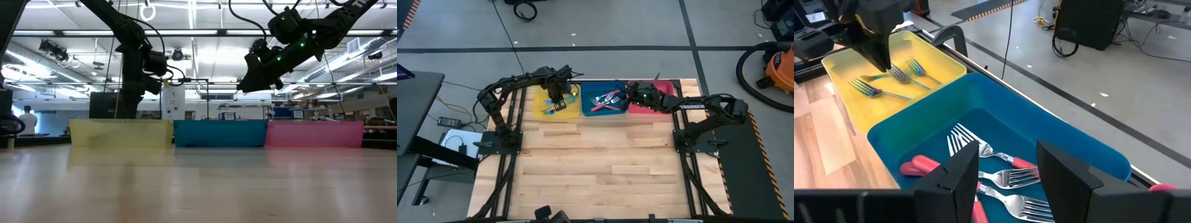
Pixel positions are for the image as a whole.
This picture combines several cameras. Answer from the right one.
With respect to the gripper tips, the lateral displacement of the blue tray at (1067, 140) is 8.6 cm to the right.
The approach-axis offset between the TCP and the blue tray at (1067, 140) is 13.1 cm.
